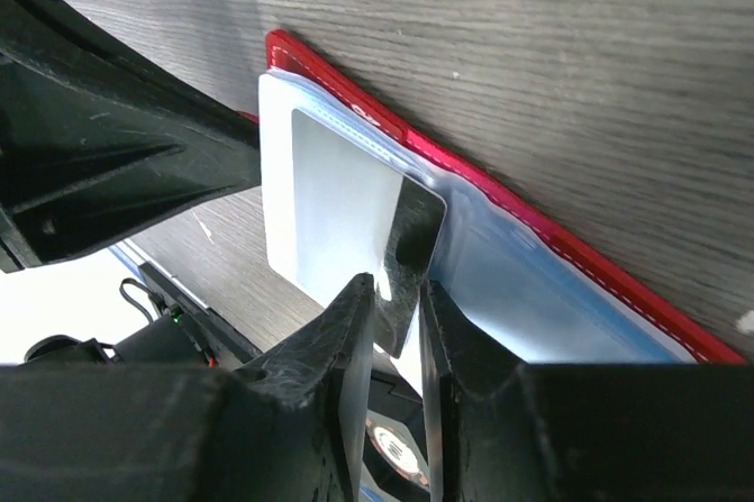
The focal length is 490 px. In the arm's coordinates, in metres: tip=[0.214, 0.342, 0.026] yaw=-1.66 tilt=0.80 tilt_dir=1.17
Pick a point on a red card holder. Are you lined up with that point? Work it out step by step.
Red card holder: pixel (291, 57)
Where the gripper would land if lowered vertically: (402, 283)
Offset right in the image ≈ -0.047 m
Offset up in the image ≈ 0.059 m
Image right, in the arm's axes = (cos(yaw), sin(yaw)) = (cos(-1.66), sin(-1.66)) = (-0.089, -0.996)
Image up, in the arm's axes = (-sin(yaw), cos(yaw)) = (0.996, -0.089)
Move = offset right × image right + offset up × image up = -0.047 × (-0.089, -0.996) + 0.059 × (0.996, -0.089) = (0.063, 0.042) m
Target = tip + move = (0.214, 0.342) + (0.063, 0.042) = (0.277, 0.384) m
Distance to move = √(0.063² + 0.042²) = 0.076 m
Lined up (within 0.02 m)? 0.076 ≥ 0.02, so no
